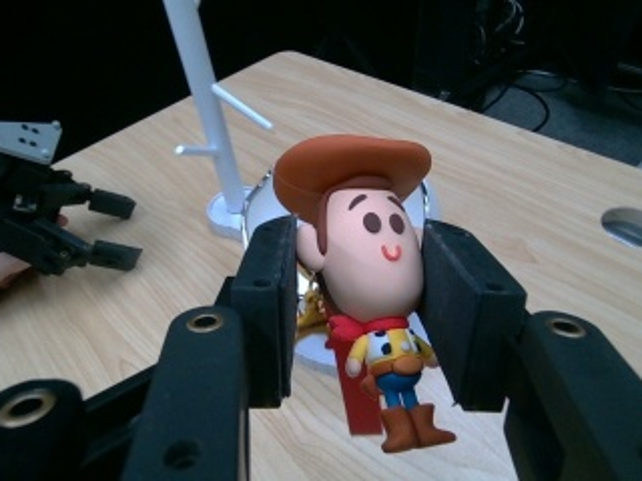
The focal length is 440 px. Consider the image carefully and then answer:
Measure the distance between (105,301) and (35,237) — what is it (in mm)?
78

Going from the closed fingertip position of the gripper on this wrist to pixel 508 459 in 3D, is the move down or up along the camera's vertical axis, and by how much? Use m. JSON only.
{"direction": "down", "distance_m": 0.124}

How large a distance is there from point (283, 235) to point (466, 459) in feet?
0.768

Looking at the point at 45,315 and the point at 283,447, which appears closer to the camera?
the point at 283,447

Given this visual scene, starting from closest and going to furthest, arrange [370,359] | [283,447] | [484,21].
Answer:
[370,359] < [283,447] < [484,21]

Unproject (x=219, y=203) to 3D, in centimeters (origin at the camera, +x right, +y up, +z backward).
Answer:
(-9.9, 3.6, -43.0)

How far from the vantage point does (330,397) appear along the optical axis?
0.970ft

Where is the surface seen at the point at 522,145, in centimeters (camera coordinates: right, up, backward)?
(21.7, 10.2, -46.6)

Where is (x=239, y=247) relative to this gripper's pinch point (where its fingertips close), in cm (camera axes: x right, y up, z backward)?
(-8.5, 0.0, -29.3)

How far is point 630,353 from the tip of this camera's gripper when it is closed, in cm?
28.1

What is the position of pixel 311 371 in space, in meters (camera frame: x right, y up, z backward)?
(-0.006, -0.093, -0.310)

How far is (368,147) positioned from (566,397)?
0.059 metres

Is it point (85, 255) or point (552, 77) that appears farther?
point (552, 77)

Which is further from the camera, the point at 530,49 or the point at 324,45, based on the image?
the point at 530,49

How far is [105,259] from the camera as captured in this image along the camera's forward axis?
1.215ft

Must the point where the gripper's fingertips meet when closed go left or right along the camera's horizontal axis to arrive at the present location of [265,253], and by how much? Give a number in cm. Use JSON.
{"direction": "left", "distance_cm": 2.0}

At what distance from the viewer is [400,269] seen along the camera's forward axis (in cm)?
8.8

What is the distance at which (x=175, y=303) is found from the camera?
367mm

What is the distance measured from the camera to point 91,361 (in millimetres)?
336

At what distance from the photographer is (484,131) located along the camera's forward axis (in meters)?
0.490

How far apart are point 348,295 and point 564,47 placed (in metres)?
1.894

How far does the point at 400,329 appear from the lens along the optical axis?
3.42 inches

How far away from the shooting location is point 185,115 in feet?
1.928

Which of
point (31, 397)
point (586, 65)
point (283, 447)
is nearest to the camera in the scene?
point (31, 397)

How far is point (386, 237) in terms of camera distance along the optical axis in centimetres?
9.0

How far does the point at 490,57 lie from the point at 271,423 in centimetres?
170.4

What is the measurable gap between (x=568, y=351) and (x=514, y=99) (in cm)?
184.7
